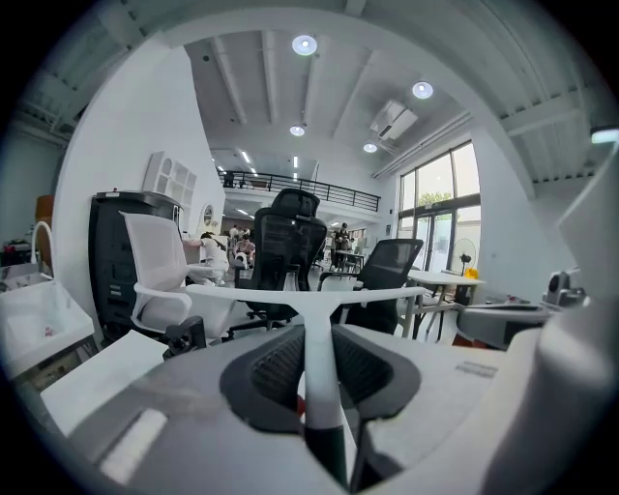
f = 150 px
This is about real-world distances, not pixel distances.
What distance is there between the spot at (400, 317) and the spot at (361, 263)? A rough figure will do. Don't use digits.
three hundred twenty-eight centimetres
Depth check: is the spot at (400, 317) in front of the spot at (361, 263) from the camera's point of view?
yes
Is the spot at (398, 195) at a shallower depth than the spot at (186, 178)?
no
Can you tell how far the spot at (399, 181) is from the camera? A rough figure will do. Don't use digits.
four hundred seventy-five centimetres
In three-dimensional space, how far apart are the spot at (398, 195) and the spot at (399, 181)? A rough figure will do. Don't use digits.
fifty-nine centimetres
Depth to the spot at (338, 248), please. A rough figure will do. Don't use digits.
four hundred forty-eight centimetres
